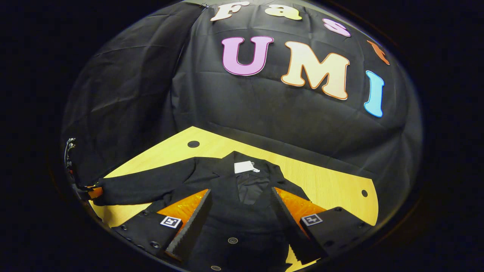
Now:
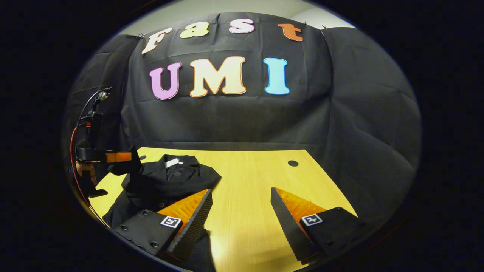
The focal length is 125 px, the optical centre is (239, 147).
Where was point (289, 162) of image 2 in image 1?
[362, 191]
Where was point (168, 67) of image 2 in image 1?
[253, 39]
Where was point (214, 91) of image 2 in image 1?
[313, 85]
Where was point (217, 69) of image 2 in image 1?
[320, 61]
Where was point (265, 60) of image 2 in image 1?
[367, 72]
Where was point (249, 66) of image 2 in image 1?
[352, 72]
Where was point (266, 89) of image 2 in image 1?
[365, 104]
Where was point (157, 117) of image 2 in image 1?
[222, 94]
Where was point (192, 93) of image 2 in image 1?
[284, 78]
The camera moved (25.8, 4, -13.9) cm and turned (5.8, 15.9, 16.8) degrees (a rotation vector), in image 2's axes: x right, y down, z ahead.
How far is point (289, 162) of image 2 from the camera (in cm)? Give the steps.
Same point in image 1: (362, 191)
Lens distortion: too large to triangulate
Depth ≈ 55.3 cm
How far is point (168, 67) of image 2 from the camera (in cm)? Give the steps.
Same point in image 1: (253, 39)
Lens distortion: too large to triangulate
Depth ≈ 59.7 cm
